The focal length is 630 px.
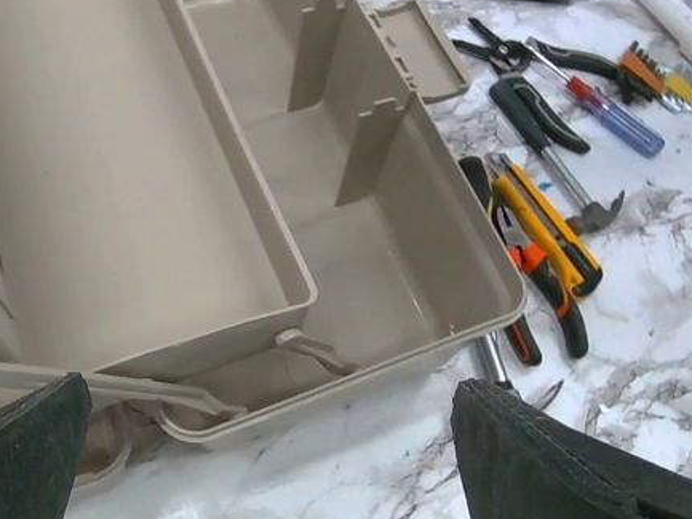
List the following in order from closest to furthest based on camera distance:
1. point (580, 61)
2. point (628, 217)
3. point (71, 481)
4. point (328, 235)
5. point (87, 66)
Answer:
point (71, 481)
point (87, 66)
point (328, 235)
point (628, 217)
point (580, 61)

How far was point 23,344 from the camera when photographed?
0.920 ft

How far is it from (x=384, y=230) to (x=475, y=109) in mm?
177

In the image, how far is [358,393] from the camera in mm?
391

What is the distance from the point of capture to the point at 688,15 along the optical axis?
67.0cm

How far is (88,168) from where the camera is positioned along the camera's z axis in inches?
12.99

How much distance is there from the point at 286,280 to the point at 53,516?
18.8cm

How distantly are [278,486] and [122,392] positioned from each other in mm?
176

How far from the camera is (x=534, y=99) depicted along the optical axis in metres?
0.595

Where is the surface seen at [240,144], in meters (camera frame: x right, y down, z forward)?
(-0.051, -0.055, 0.303)

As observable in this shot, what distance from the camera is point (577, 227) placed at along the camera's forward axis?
52.7cm

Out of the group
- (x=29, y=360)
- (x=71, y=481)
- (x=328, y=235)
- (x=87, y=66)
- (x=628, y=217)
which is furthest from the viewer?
(x=628, y=217)

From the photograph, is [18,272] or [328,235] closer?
[18,272]

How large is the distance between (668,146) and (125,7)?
0.493m

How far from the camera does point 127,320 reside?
0.295 m

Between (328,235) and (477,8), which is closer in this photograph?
(328,235)

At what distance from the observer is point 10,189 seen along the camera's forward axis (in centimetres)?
31.6

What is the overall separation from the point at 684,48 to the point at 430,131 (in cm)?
41.2

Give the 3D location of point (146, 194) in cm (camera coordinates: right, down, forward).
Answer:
(-10.6, -3.4, 32.8)

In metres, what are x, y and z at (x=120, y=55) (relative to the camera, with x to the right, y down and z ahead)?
(-0.133, -0.120, 0.370)

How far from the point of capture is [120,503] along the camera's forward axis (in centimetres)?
36.9

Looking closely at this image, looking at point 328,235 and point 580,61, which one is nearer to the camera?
point 328,235

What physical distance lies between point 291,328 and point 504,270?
146 mm
